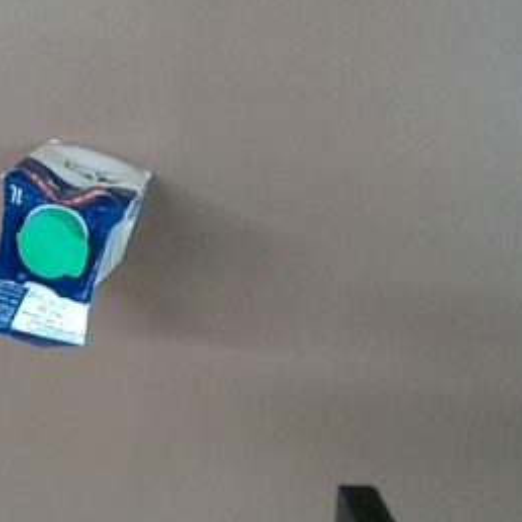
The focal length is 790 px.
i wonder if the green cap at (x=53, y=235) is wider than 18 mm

Yes

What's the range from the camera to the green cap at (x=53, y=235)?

~36.1 cm

